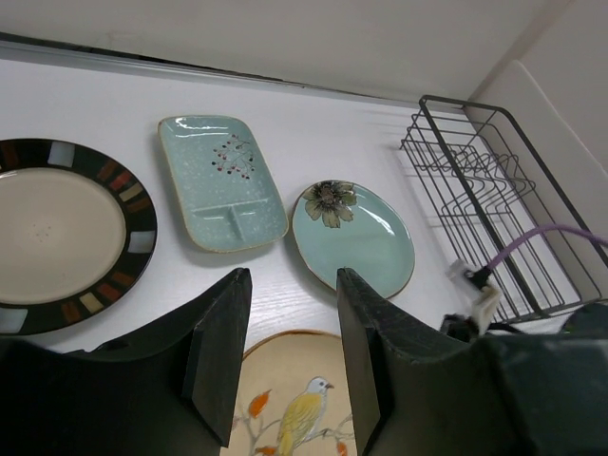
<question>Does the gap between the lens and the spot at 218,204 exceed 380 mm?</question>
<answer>Yes.</answer>
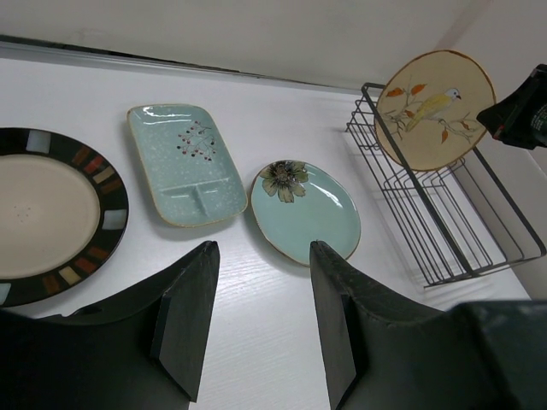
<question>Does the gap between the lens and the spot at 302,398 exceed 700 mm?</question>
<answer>No.</answer>
